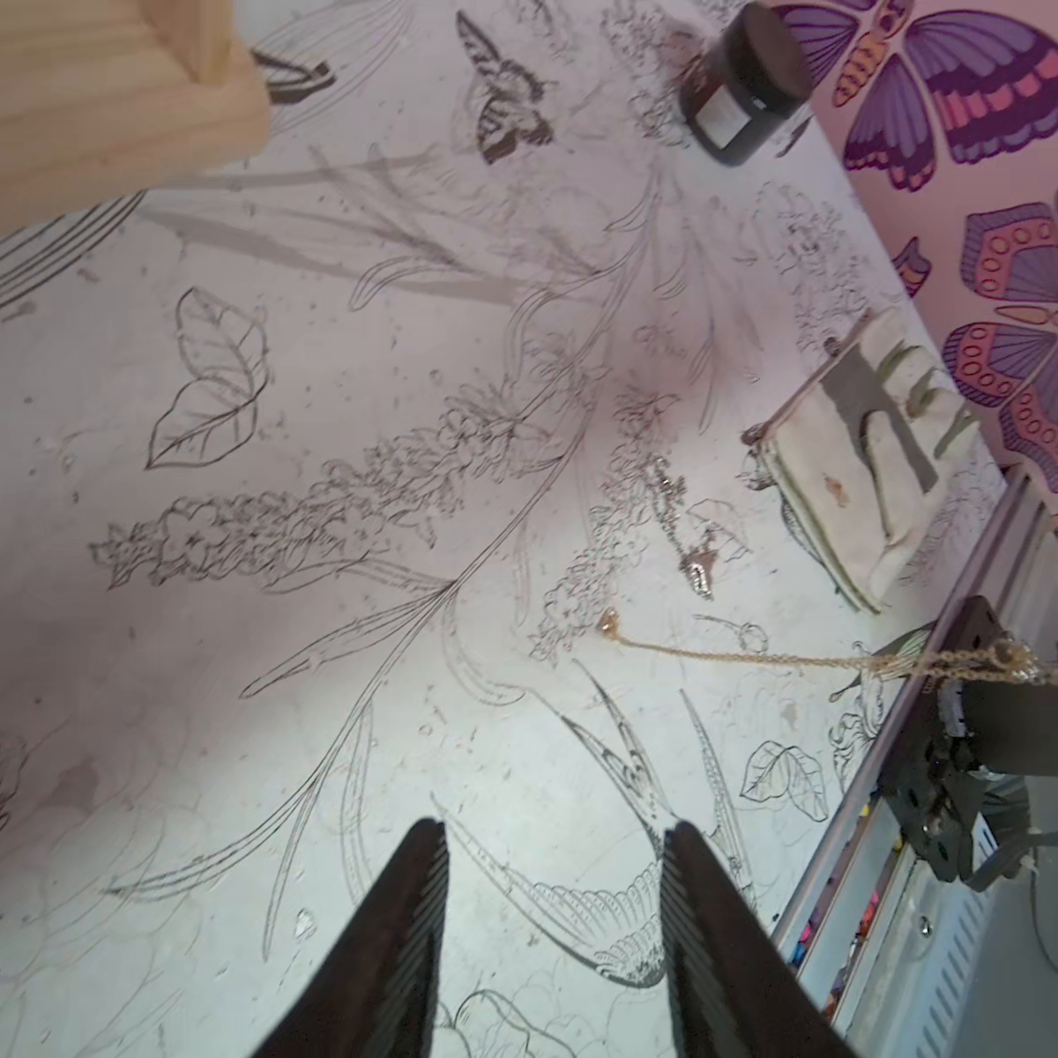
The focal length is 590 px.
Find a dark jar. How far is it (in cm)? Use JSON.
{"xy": [748, 78], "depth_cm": 37.9}
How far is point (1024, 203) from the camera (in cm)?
49.7
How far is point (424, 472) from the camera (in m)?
0.240
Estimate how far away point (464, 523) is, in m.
0.244
